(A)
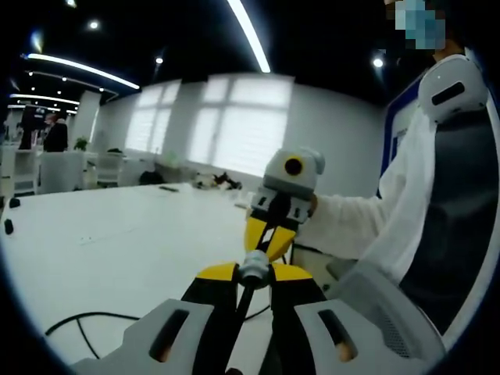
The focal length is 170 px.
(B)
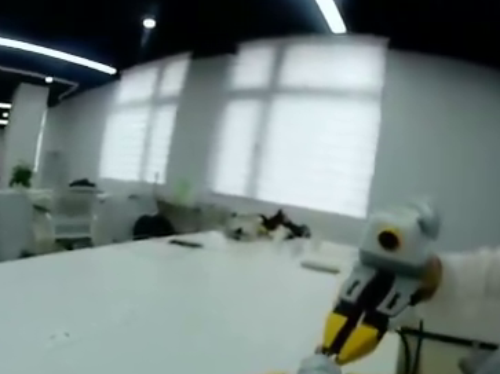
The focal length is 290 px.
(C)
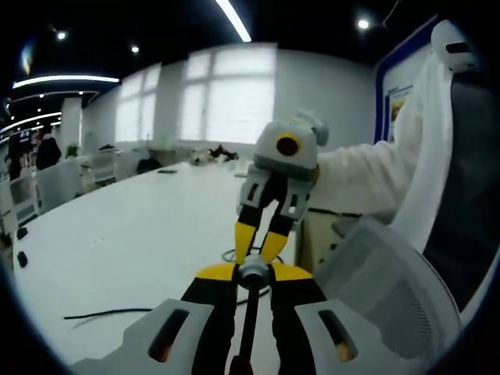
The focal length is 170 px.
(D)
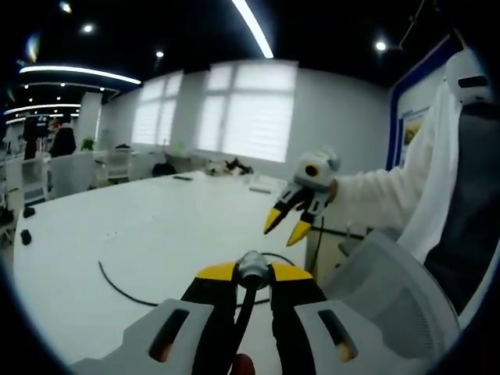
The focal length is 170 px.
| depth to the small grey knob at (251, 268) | 0.10 metres. |
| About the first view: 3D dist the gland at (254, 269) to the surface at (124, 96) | 5.39 metres. |
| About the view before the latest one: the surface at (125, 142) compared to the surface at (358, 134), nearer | The surface at (358, 134). |
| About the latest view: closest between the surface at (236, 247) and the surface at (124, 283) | The surface at (124, 283). |
